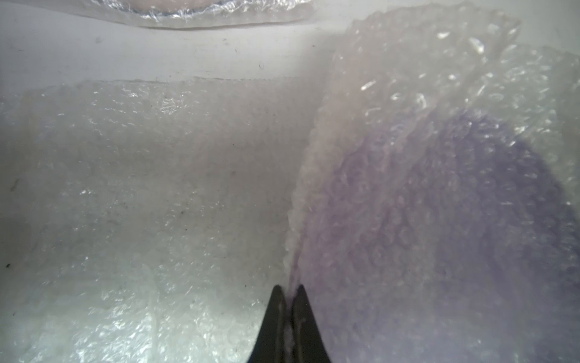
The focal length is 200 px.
- I'd like the distance from the camera to pixel (229, 259). Reply in plain English.
- It's about 13.4 centimeters away.
- Depth reading at pixel (99, 177)? Reply in plain English.
- Looks like 13.3 centimeters.
- depth of pixel (224, 290)
Reply in plain English.
- Its depth is about 13.1 centimeters.
- How far off is pixel (178, 346) from whoever took this picture? Reply in plain English.
- Looks like 12.5 centimeters.
